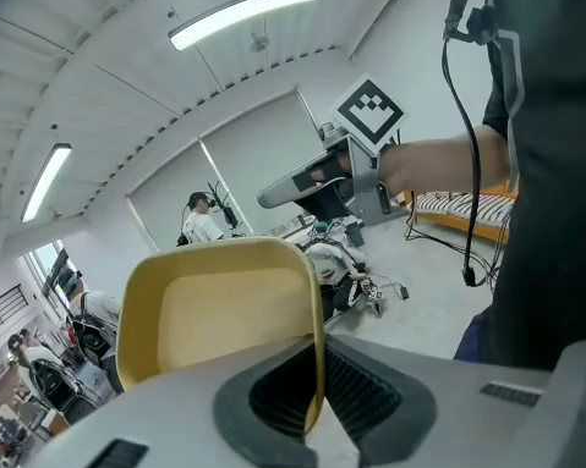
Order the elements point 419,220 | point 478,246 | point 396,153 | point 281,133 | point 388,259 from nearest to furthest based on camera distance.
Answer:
point 396,153, point 478,246, point 388,259, point 419,220, point 281,133

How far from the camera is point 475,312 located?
79.6cm

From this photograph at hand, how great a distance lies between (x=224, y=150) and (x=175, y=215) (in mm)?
1369

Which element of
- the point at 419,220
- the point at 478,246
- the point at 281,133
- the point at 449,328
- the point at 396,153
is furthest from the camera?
the point at 281,133

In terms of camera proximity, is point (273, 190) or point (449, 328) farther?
point (449, 328)

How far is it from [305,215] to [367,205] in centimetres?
297.4

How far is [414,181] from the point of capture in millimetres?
188

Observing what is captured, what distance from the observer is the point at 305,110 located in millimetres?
2677

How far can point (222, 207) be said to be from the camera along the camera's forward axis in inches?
97.36

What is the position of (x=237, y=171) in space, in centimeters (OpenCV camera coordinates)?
(-88.8, -99.9, 287.1)

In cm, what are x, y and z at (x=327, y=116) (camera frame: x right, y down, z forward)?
(51.3, -190.7, 268.1)

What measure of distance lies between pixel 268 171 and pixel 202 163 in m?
1.086

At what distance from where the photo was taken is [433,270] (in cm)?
131.6

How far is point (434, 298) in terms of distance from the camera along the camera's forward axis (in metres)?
1.089

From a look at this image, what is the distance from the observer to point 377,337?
1.113 meters

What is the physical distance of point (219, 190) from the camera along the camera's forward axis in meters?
2.910

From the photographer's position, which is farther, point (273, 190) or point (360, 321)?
point (360, 321)

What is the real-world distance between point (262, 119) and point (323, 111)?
97.5cm

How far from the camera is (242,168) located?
286.2 cm

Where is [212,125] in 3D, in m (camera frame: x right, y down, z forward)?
(-1.245, -1.649, 2.519)

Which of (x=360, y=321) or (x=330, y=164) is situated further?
(x=360, y=321)

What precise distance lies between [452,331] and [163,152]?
394.1 centimetres

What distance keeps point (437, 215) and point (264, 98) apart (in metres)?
2.850
